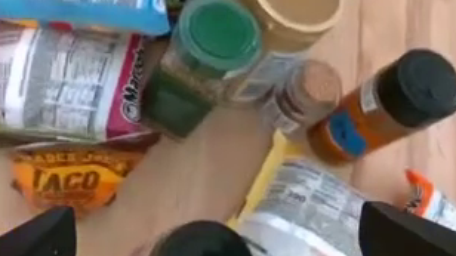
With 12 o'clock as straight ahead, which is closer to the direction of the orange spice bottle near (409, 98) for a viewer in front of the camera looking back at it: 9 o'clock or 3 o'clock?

9 o'clock

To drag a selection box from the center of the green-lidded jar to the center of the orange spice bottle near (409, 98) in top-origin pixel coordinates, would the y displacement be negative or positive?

positive

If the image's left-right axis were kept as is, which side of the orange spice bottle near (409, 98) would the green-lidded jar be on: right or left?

left

